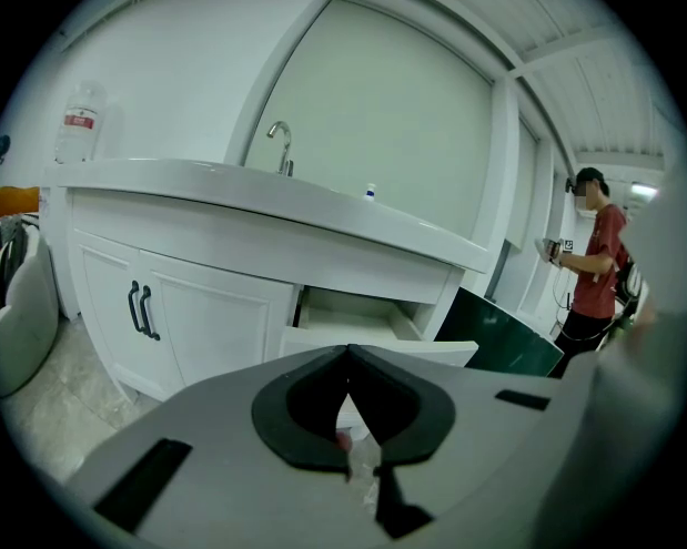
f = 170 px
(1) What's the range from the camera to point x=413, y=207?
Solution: Around 36.4 inches.
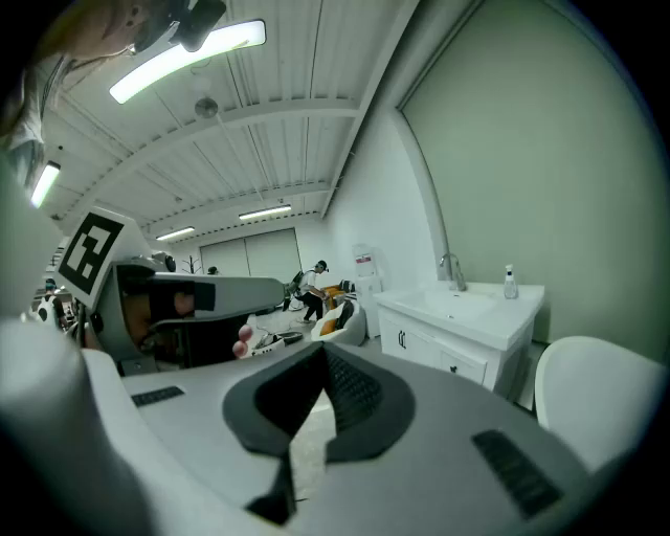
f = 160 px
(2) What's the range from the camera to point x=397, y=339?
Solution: Around 41.8 inches.
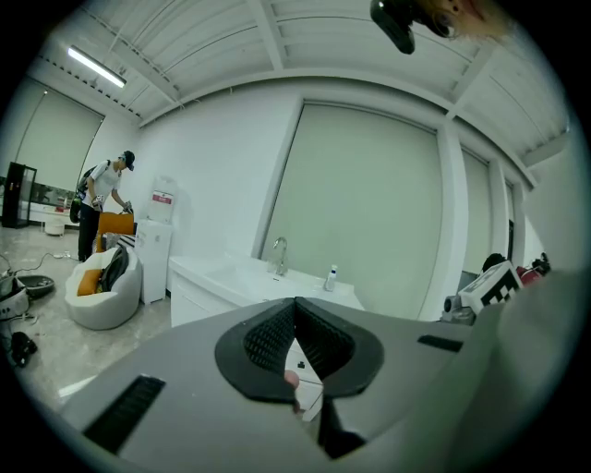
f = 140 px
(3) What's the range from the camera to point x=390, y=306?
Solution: Around 39.6 inches.
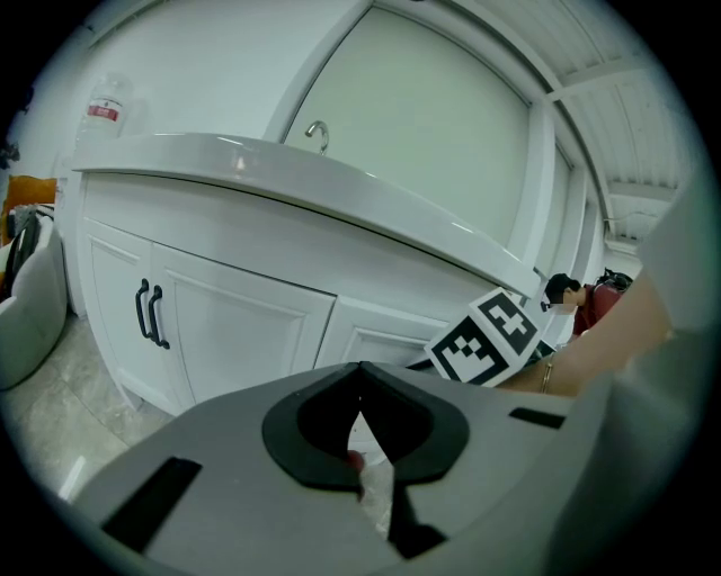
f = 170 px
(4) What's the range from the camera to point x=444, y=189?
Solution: Around 32.6 inches.
